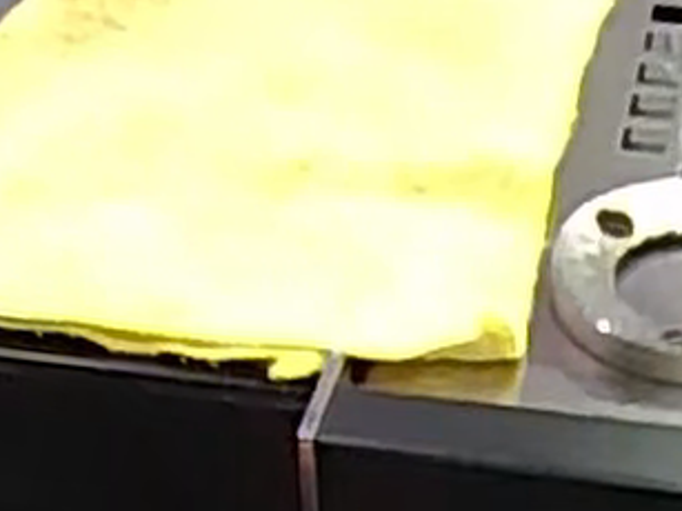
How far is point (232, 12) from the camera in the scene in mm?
459

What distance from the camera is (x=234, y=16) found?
0.457 metres

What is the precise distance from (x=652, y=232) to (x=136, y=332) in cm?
11.7

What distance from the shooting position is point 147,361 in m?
0.350

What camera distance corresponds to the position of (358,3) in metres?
0.459

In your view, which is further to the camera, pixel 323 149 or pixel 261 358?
pixel 323 149

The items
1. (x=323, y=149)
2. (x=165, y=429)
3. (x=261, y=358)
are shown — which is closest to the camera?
(x=261, y=358)

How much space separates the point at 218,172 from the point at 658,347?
0.115 m

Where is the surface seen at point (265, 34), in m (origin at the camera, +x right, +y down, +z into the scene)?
(-0.019, -0.057, 0.447)

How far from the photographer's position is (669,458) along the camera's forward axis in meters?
0.300

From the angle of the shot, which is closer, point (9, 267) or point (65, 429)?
point (9, 267)

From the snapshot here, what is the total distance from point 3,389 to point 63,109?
7.64 inches

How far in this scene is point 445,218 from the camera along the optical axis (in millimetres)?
382

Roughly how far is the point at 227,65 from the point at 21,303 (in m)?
0.104

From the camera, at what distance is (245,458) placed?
58.9 cm

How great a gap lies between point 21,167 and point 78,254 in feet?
0.127

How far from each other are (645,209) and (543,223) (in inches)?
0.91

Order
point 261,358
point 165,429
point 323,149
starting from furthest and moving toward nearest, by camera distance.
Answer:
point 165,429, point 323,149, point 261,358

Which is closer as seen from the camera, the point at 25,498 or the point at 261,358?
the point at 261,358

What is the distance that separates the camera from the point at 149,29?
0.456 m

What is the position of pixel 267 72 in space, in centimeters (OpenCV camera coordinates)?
(-1.8, -4.5, 43.3)

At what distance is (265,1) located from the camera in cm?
46.1

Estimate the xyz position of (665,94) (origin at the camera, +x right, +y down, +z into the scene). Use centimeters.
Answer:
(8.4, -4.2, 44.0)
